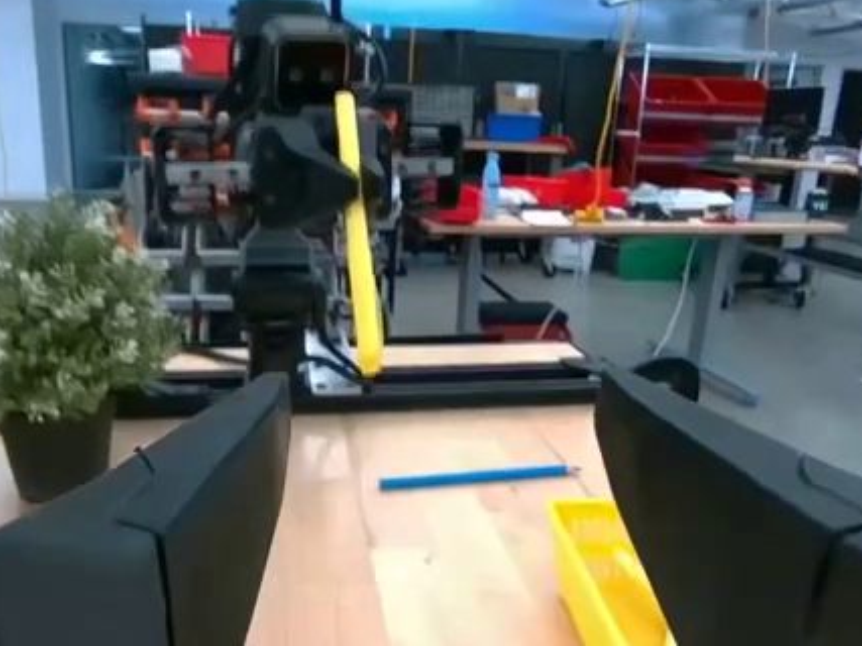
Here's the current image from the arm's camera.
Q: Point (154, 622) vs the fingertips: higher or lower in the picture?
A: lower
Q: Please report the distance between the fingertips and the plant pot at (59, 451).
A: 43.5 cm
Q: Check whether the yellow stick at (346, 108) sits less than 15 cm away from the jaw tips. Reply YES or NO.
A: NO
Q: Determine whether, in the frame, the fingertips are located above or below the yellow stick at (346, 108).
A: below
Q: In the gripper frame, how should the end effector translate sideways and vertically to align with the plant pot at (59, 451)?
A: left 23.8 cm; down 21.7 cm
